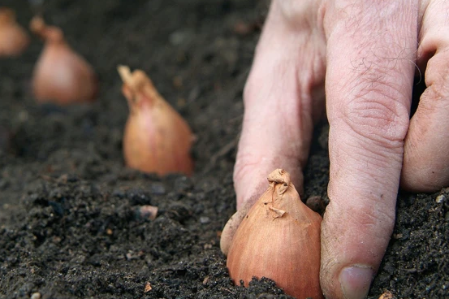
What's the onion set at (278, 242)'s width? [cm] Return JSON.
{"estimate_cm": 2.8}
